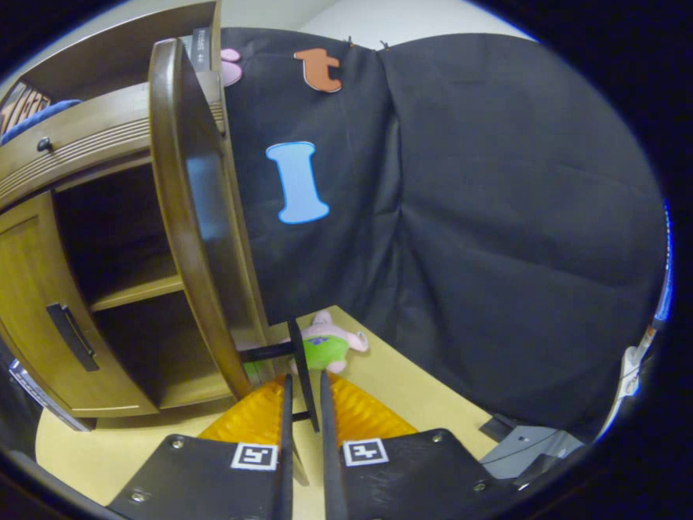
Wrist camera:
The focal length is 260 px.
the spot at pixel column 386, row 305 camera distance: 1045 mm
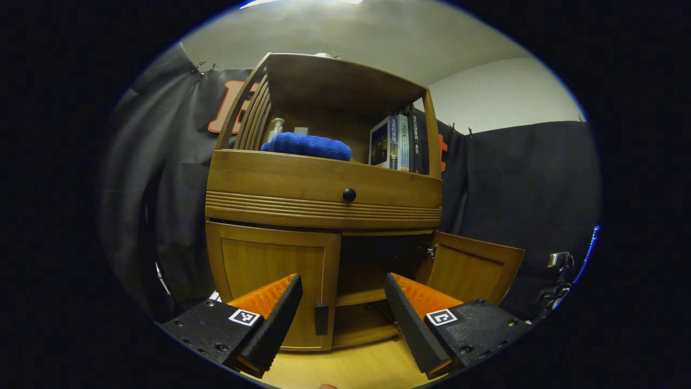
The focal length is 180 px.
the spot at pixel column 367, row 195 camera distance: 322 mm
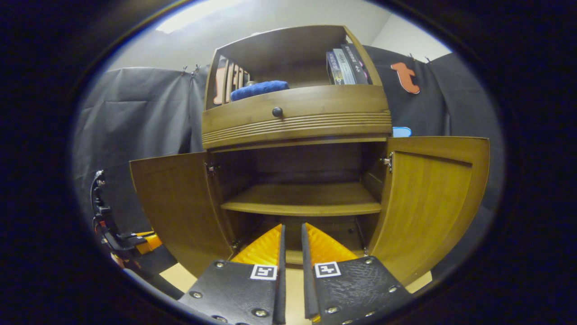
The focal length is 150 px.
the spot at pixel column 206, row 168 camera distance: 406 mm
